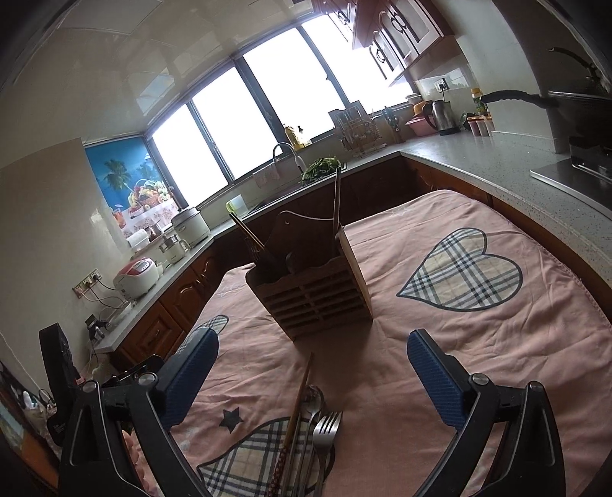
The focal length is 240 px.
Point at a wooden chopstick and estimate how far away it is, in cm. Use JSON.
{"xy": [283, 452], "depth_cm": 20.3}
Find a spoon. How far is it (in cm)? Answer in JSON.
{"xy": [315, 404], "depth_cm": 24.7}
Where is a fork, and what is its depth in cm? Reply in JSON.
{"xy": [326, 430], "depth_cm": 21.0}
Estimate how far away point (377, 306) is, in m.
0.359
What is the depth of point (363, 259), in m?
0.497
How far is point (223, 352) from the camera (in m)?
0.429
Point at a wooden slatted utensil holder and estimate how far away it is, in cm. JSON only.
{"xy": [324, 296], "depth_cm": 32.9}
